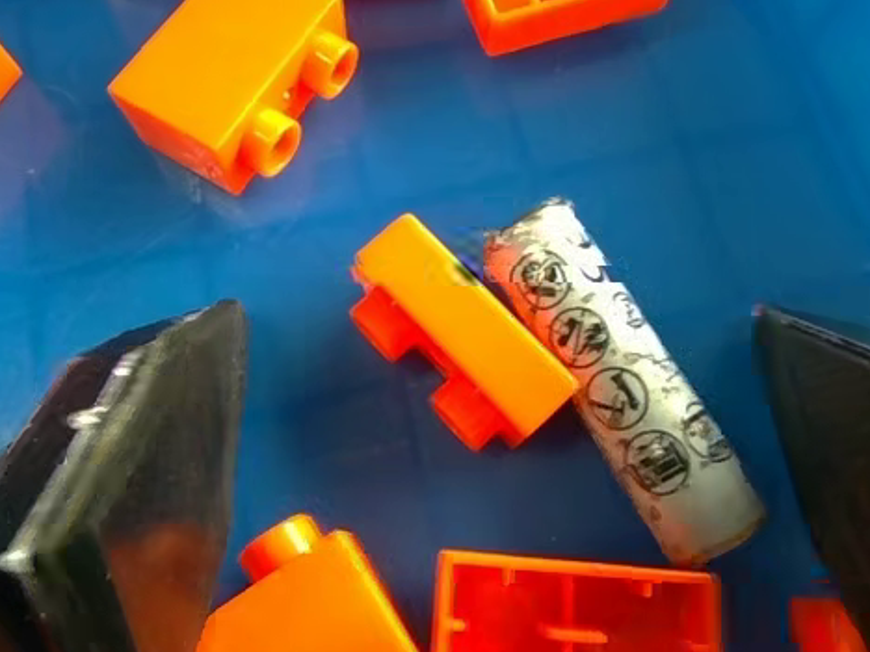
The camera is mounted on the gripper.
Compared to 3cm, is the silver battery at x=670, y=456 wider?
Nope.
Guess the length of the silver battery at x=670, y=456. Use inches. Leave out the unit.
1.9
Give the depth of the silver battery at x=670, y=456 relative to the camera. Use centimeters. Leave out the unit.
9.1
